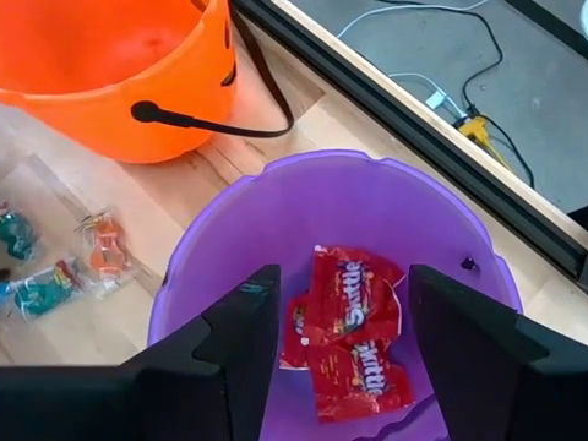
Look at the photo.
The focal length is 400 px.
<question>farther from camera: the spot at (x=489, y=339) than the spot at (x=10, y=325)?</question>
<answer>no</answer>
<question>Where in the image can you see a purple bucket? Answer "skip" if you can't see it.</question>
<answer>(x=233, y=239)</answer>
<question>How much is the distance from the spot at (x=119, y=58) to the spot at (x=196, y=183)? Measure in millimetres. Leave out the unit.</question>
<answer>141</answer>
